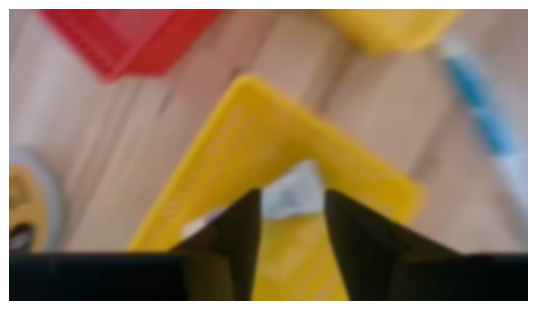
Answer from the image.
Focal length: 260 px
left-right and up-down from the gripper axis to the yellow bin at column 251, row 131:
23 mm left / 12 mm up
